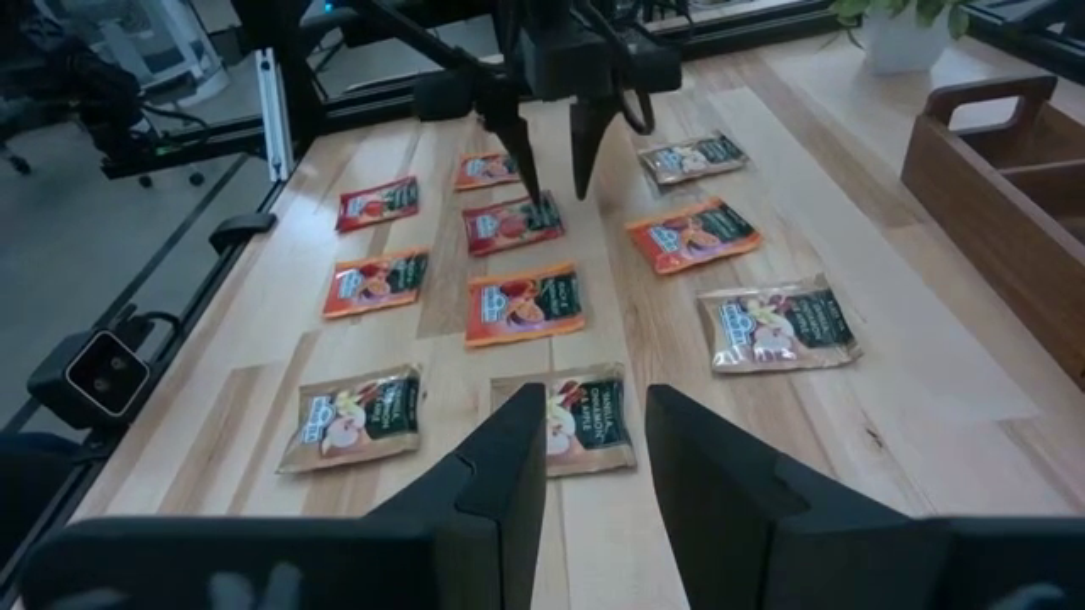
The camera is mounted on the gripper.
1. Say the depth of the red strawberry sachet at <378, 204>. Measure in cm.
50.7
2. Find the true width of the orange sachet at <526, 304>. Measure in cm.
7.3
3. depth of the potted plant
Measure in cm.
48.3
